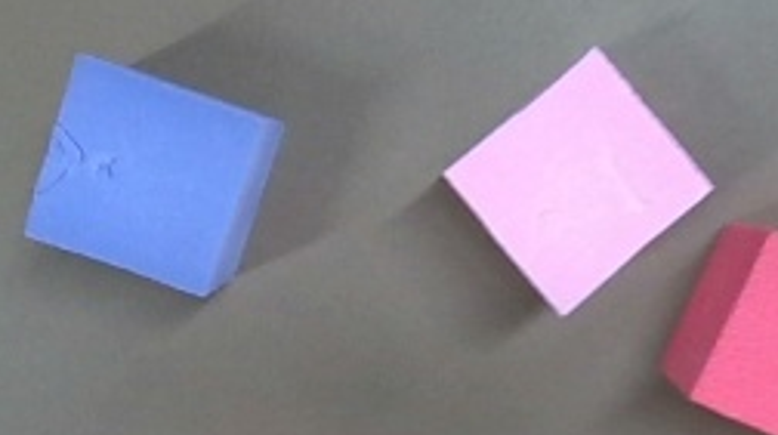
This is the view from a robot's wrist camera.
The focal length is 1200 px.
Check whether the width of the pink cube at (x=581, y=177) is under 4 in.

yes

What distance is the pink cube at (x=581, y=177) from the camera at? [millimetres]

376 mm

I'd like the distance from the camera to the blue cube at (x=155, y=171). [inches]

14.6 in

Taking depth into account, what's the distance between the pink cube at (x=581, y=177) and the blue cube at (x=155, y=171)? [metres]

0.133 m

